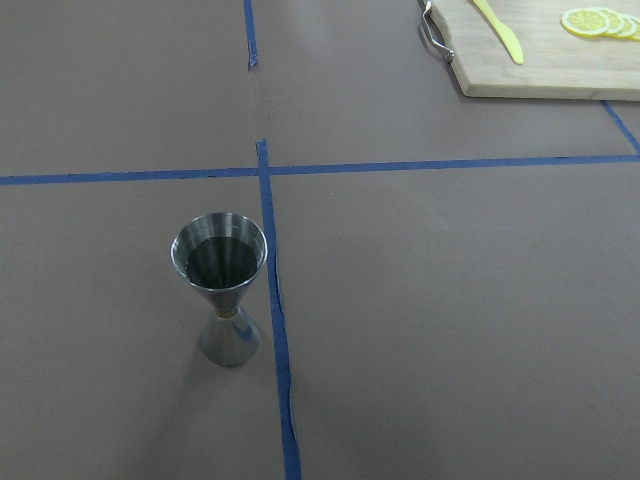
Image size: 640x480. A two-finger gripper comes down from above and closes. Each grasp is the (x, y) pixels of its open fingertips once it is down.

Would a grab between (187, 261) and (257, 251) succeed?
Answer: No

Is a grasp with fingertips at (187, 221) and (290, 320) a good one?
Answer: Yes

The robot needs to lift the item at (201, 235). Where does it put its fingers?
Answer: [[158, 287], [285, 268]]

